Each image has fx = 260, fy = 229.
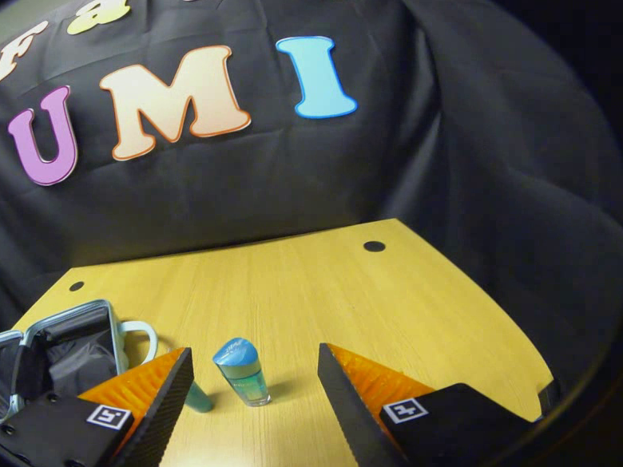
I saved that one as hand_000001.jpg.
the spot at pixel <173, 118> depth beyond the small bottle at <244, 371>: 0.329 meters.
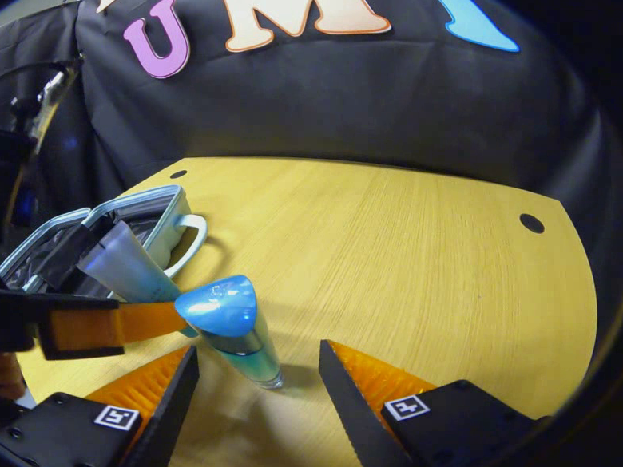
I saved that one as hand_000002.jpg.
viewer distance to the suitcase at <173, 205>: 0.354 meters.
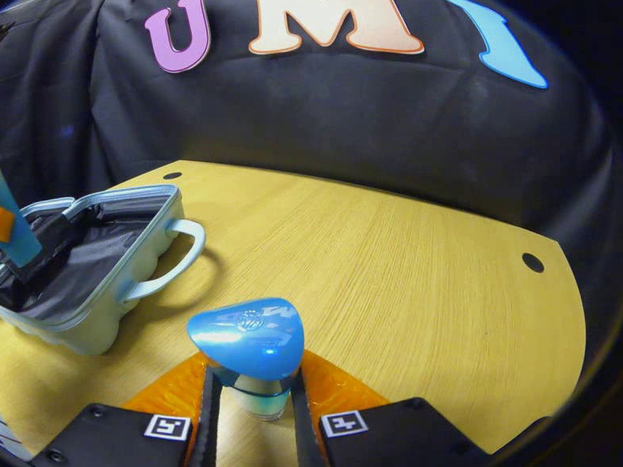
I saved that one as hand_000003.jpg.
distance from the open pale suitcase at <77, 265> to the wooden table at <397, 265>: 0.459 meters.
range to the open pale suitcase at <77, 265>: 0.259 meters.
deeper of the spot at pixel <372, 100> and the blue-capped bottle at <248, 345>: The spot at pixel <372, 100>.
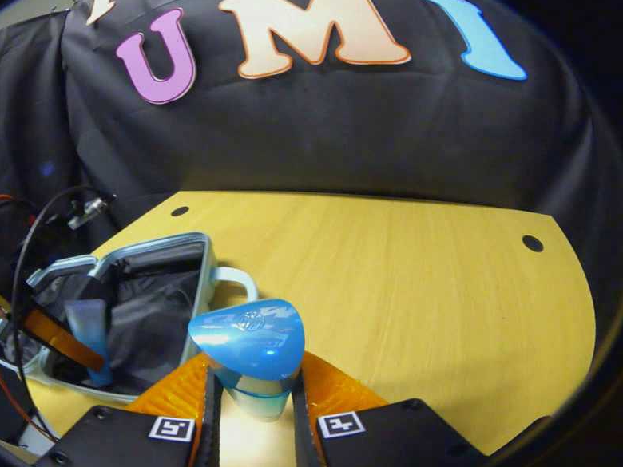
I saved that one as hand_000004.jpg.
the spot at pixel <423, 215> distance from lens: 0.513 meters.
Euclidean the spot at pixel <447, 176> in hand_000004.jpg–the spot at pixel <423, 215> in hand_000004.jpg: 0.123 meters.
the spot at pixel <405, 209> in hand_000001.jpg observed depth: 0.791 meters.
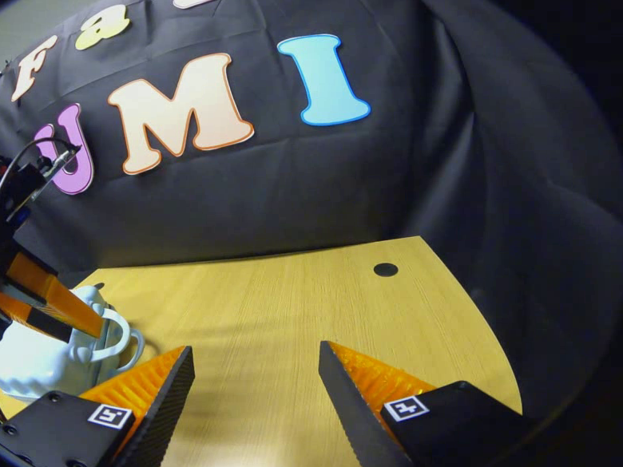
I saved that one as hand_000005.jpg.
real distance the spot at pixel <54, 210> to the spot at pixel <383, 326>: 1.093 meters.
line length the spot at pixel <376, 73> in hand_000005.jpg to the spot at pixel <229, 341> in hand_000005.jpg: 0.757 meters.
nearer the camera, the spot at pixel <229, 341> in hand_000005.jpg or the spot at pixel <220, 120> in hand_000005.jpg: The spot at pixel <229, 341> in hand_000005.jpg.
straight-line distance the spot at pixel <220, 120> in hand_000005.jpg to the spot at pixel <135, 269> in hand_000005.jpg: 0.601 meters.
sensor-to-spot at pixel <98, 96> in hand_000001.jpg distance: 0.409 meters.
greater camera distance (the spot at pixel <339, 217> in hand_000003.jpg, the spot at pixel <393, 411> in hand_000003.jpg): The spot at pixel <339, 217> in hand_000003.jpg.
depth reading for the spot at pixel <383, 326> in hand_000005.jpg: 0.401 meters.
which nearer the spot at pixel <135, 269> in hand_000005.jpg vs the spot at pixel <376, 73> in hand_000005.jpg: The spot at pixel <376, 73> in hand_000005.jpg.
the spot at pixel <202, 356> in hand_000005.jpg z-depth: 0.366 meters.
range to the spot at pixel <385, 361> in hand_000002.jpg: 0.211 meters.
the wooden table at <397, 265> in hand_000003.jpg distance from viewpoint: 0.333 meters.
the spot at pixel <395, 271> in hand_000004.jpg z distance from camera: 0.387 meters.
